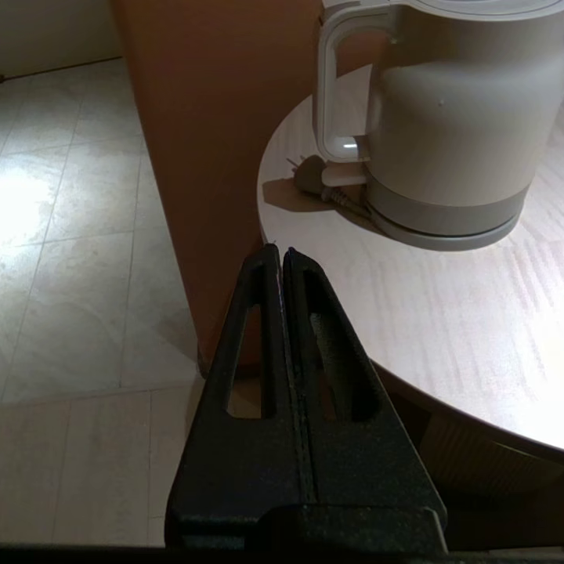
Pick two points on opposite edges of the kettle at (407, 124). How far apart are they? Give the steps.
Actual size ~ 17.6 cm
Opposite edges: (313, 124), (553, 124)
Apparent size = 553 - 313 = 240 px
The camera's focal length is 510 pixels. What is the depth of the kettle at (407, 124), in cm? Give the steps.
Depth = focal length * actual size / apparent size = 510 * 17.6 / 240 = 37.4 cm
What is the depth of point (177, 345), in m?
1.348
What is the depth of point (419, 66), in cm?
35.4
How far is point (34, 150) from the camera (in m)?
2.051
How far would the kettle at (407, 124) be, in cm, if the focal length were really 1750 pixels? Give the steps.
Depth = focal length * actual size / apparent size = 1750 * 17.6 / 240 = 128.3 cm
